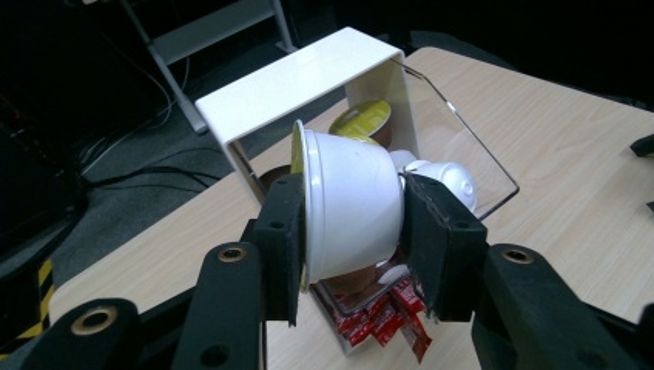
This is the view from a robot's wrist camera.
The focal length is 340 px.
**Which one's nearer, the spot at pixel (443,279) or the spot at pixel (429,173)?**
the spot at pixel (443,279)

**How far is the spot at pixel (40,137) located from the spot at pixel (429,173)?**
208.4 cm

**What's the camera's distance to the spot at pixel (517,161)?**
45.6 cm

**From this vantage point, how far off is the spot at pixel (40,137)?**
165.5 cm

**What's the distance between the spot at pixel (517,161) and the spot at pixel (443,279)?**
45.1 cm

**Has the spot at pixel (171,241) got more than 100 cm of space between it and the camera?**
no

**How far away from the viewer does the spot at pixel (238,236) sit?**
46.6 cm

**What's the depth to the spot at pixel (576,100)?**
50.5 cm

